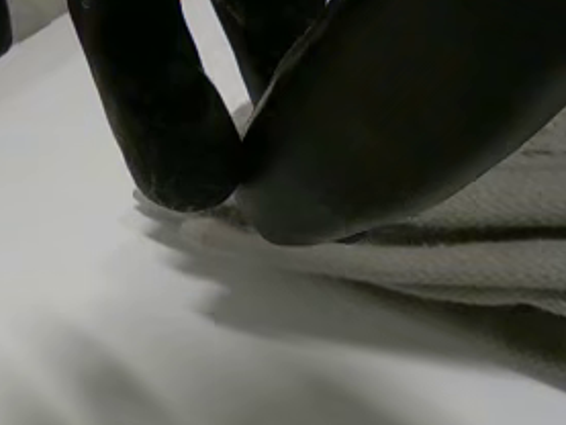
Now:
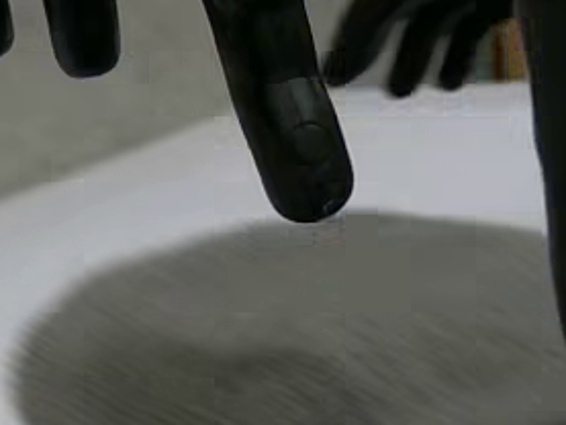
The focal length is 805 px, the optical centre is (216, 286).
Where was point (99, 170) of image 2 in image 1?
out of view
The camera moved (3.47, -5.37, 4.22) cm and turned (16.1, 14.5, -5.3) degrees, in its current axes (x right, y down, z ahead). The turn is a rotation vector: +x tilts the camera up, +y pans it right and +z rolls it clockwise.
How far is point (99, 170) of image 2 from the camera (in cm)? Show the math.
In image 1: out of view, so can't triangulate
Depth by eye ≈ 80.6 cm
